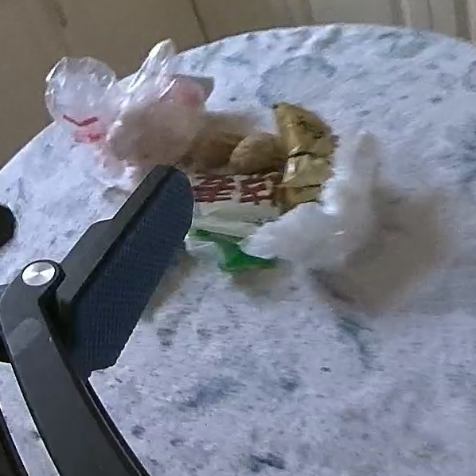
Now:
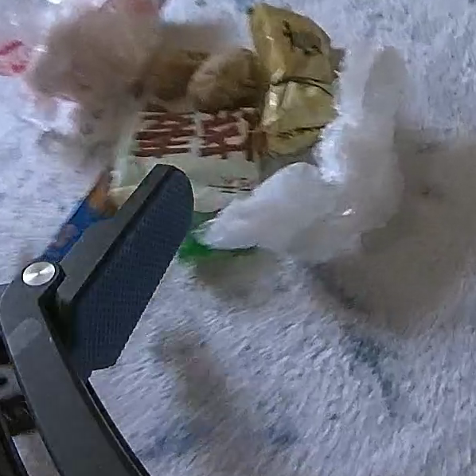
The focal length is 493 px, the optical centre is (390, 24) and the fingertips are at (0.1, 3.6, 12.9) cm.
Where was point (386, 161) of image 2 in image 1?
[366, 205]
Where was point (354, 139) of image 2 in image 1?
[345, 188]
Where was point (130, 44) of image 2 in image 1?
[185, 127]
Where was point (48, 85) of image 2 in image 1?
[121, 152]
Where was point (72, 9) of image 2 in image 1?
[142, 99]
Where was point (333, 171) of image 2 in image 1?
[331, 207]
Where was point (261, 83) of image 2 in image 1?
[282, 156]
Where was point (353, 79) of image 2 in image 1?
[345, 152]
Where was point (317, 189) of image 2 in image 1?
[321, 219]
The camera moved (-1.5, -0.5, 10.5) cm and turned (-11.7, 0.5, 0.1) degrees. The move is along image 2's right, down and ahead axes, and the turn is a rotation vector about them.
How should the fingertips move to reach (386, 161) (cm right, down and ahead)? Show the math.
Match in image 1: (366, 205)
Lens distortion: too large to triangulate
Depth ≈ 18.0 cm
Right of the camera ≈ -0.2 cm
Down from the camera ≈ 5.2 cm
From the fingertips = (right, down, depth) - fingertips = (-0.2, 5.2, 18.0) - (0.1, 3.6, 12.9) = (-0.3, 1.6, 5.1) cm
Between the fingers? no
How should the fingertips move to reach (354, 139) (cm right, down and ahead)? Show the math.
Match in image 1: (345, 188)
Lens distortion: too large to triangulate
Depth ≈ 17.4 cm
Right of the camera = (x - centre x) · depth / focal length = (354 - 390) · 17.4 / 493 = -1.3 cm
Down from the camera = (y - centre y) · depth / focal length = (139 - 24) · 17.4 / 493 = 4.1 cm
From the fingertips = (right, down, depth) - fingertips = (-1.3, 4.1, 17.4) - (0.1, 3.6, 12.9) = (-1.4, 0.5, 4.5) cm
Between the fingers? no
